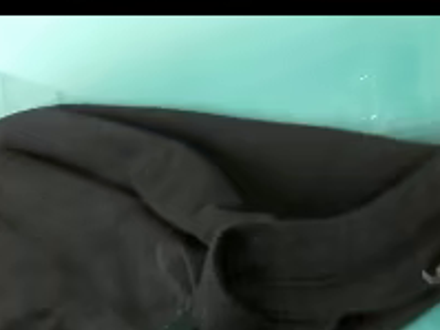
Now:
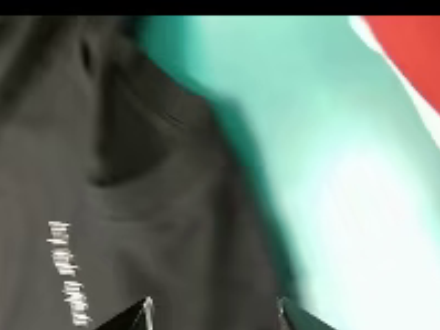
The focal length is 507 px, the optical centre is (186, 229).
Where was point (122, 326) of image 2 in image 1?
on the gripper
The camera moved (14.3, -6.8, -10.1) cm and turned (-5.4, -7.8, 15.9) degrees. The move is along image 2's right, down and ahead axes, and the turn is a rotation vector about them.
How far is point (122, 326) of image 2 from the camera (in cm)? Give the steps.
Match in image 1: it moves with the camera, so can't triangulate
Depth: about 14.2 cm
